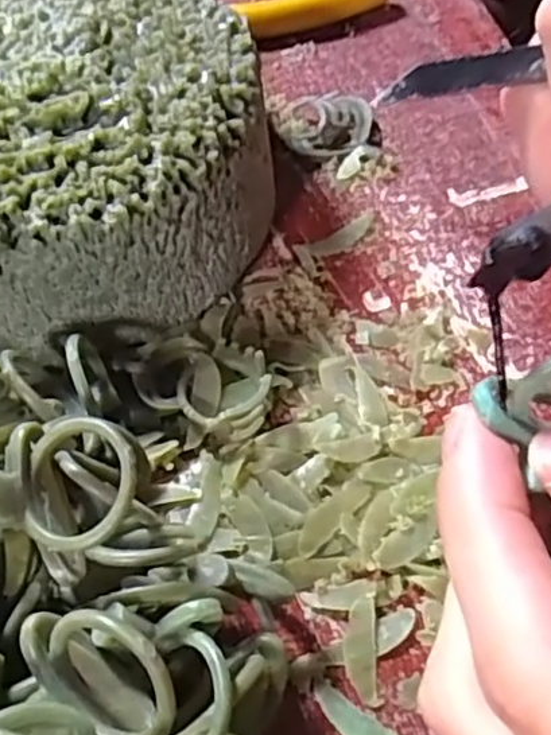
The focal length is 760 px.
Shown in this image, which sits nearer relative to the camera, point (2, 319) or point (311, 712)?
point (311, 712)

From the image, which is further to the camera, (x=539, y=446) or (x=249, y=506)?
(x=249, y=506)

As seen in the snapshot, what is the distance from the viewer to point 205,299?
0.606 ft

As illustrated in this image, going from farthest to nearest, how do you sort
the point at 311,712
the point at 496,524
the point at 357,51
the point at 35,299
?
1. the point at 357,51
2. the point at 35,299
3. the point at 311,712
4. the point at 496,524

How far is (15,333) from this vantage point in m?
0.167

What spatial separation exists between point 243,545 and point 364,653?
3.1 cm

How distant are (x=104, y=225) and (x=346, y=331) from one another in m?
0.066

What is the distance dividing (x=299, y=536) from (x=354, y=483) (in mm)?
17

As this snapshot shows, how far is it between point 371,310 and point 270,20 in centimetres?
10.8

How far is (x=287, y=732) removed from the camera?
137mm

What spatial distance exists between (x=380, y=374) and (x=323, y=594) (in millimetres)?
55

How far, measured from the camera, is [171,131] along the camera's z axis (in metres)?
0.162

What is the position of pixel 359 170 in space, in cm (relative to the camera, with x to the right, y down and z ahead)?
(2.1, -5.2, 21.8)

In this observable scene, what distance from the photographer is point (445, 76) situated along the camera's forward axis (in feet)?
0.628

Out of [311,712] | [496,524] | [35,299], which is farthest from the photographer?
[35,299]

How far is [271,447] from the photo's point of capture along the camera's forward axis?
0.545ft

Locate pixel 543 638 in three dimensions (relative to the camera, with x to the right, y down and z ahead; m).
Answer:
(0.032, 0.034, 0.096)

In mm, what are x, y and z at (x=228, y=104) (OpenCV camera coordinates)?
(-11, -56, 171)

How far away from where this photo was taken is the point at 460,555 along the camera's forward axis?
0.358 ft

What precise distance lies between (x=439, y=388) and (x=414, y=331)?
0.052 ft

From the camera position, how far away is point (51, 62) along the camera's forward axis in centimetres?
16.7

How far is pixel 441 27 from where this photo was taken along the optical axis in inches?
10.19

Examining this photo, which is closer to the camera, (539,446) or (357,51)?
(539,446)
